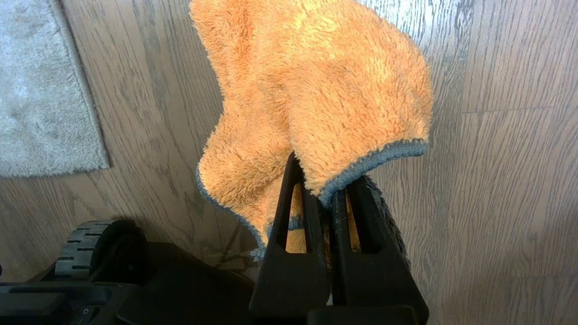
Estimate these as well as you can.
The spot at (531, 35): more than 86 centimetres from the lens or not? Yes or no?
no

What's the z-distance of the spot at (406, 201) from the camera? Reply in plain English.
Roughly 50.4 centimetres.

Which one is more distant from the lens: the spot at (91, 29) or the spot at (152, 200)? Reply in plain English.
That would be the spot at (152, 200).

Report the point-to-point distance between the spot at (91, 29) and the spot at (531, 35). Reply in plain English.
They're about 58.6 centimetres apart.

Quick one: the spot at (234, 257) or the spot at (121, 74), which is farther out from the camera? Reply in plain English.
The spot at (234, 257) is farther.

